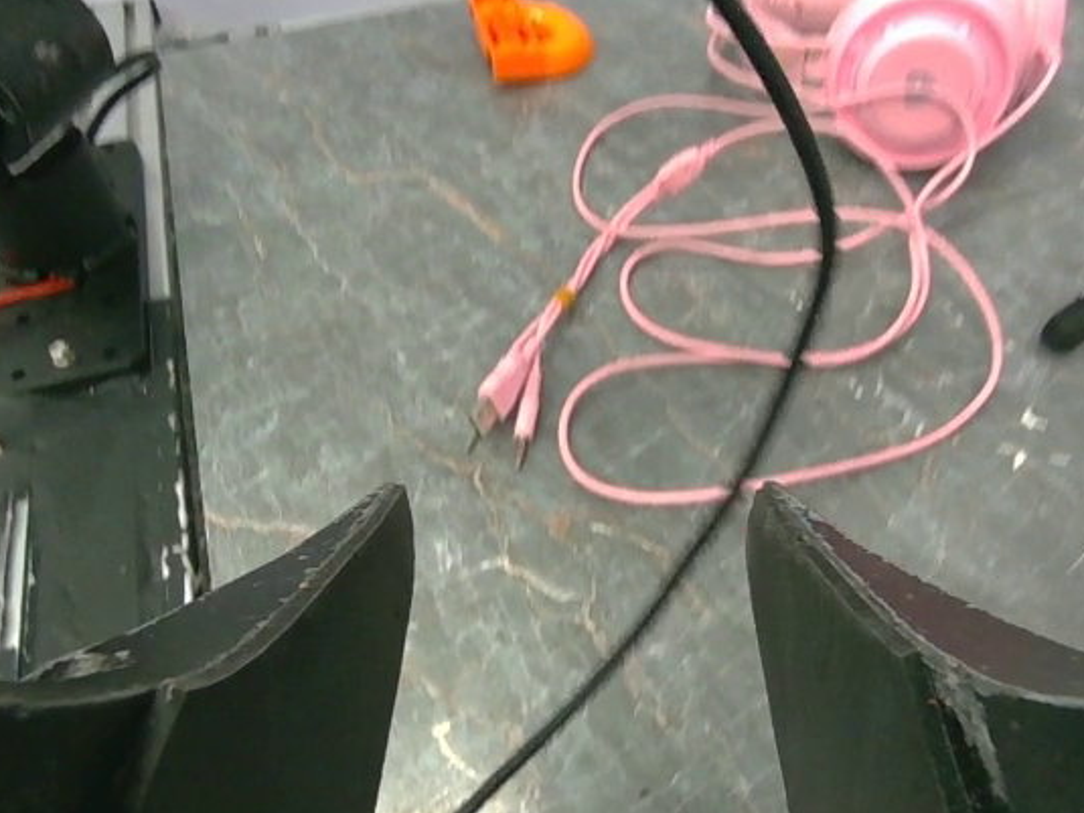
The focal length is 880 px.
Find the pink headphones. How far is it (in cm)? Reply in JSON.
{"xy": [918, 43], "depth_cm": 45.0}
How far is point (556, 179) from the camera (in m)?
0.509
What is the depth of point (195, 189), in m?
0.507
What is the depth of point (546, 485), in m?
0.367
